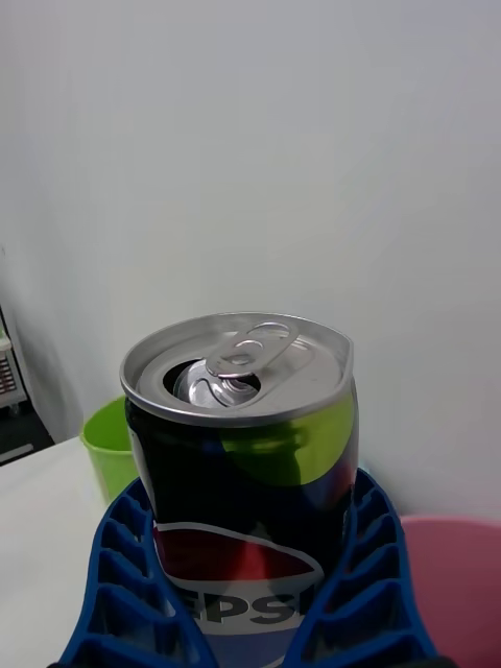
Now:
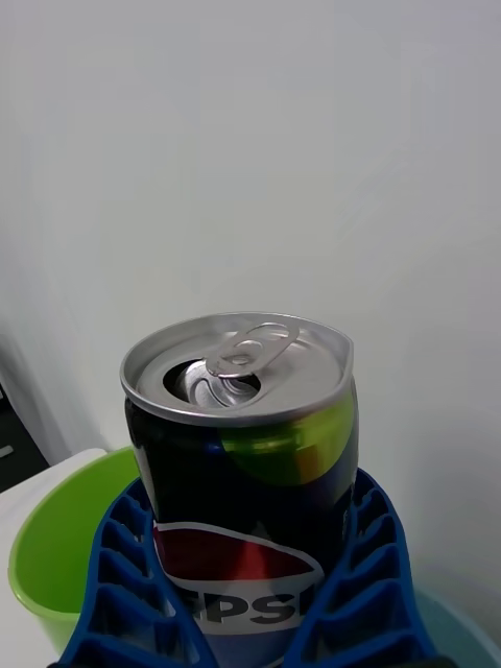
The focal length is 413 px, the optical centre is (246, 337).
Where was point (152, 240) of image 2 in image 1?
[184, 241]
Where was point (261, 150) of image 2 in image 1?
[250, 186]
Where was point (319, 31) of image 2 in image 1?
[277, 131]
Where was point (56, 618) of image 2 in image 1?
[113, 455]
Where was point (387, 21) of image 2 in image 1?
[304, 131]
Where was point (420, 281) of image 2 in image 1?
[323, 255]
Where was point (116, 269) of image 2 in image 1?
[155, 263]
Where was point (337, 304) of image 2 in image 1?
[287, 272]
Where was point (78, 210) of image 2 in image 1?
[131, 221]
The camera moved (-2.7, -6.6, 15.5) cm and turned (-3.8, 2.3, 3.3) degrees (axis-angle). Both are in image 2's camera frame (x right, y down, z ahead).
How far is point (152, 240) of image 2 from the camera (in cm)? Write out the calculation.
Same point in image 1: (184, 241)
Lens distortion: small
With the camera's turn undone = (184, 241) rotated by (3.8, -2.3, -3.3) degrees = (159, 215)
Parallax in y = 215 - 240 = -25 px
Pixels from centre = 215 - 337 = -122 px
Depth = (focal length * move down - pixels from centre * move ahead) / parallax = (413 * (-6.6) - (-122) * 15.5) / (-25) = (-2725.8 - (-1891)) / (-25) = -834.8 / (-25) = 33.4 cm
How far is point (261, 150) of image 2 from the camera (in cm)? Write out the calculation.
Same point in image 1: (250, 186)
Lens distortion: small
With the camera's turn undone = (250, 186) rotated by (3.8, -2.3, -3.3) degrees = (224, 154)
Parallax in x = 224 - 261 = -37 px
Pixels from centre = 224 - 246 = -22 px
Depth = (focal length * move right - pixels from centre * move ahead) / parallax = (413 * (-2.7) - (-22) * 15.5) / (-37) = (-1115.1 - (-341)) / (-37) = -774.1 / (-37) = 20.9 cm
